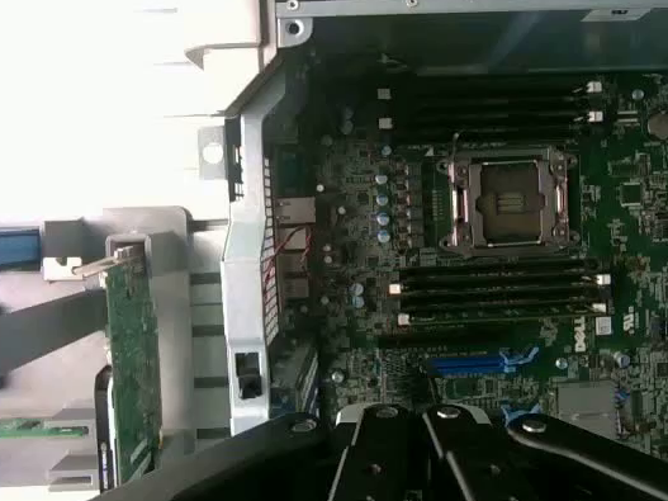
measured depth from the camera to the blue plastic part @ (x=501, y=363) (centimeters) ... 35.9
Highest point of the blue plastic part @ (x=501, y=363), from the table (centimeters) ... 2.6
